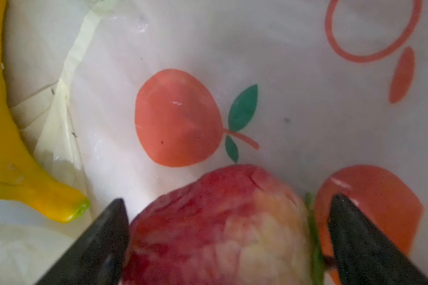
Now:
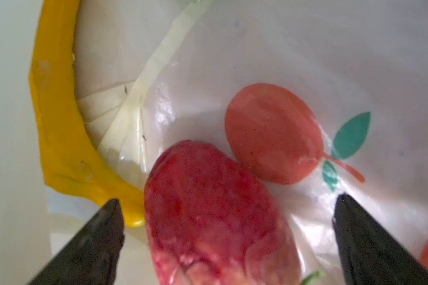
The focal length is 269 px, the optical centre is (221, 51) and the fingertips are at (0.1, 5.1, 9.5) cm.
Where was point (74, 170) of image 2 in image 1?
[3, 174]
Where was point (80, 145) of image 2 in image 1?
[11, 150]
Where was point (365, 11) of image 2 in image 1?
out of view
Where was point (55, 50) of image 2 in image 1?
out of view
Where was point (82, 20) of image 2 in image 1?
[8, 29]
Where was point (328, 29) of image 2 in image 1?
[214, 14]
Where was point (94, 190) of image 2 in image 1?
[25, 192]
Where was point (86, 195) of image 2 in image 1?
[18, 198]
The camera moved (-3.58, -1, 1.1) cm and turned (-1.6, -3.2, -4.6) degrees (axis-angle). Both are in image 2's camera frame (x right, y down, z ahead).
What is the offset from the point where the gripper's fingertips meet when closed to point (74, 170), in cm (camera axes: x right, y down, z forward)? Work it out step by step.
Same point in image 1: (3, 174)
Lens distortion: small
Corrected for the turn = (3, 174) rotated by (1.6, 3.2, 4.6) degrees = (21, 144)
Shift in x = 21 - 74 = -53 px
Pixels from centre = 21 - 221 = -200 px
Depth = (focal length · move right - pixels from centre · move ahead) / shift = (269 · (-3.58) - (-200) · 1.1) / (-53) = (-963.02 - (-220)) / (-53) = -743.02 / (-53) = 14.0 cm
Right of the camera ≈ -7.7 cm
Down from the camera ≈ 5.7 cm
From the fingertips = (right, down, depth) - fingertips = (-7.7, 5.7, 14.0) - (0.1, 5.1, 9.5) = (-7.8, 0.6, 4.5) cm
Would the fingertips close on that exact spot? no
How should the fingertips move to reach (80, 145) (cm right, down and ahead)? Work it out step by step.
Same point in image 1: (11, 150)
Lens distortion: small
Corrected for the turn = (11, 150) rotated by (1.6, 3.2, 4.6) degrees = (29, 122)
Shift in x = 29 - 80 = -51 px
Pixels from centre = 29 - 221 = -192 px
Depth = (focal length · move right - pixels from centre · move ahead) / shift = (269 · (-3.58) - (-192) · 1.1) / (-51) = (-963.02 - (-211.2)) / (-51) = -751.82 / (-51) = 14.7 cm
Right of the camera ≈ -7.7 cm
Down from the camera ≈ 4.8 cm
From the fingertips = (right, down, depth) - fingertips = (-7.7, 4.8, 14.7) - (0.1, 5.1, 9.5) = (-7.8, -0.3, 5.2) cm
Would the fingertips close on that exact spot? no
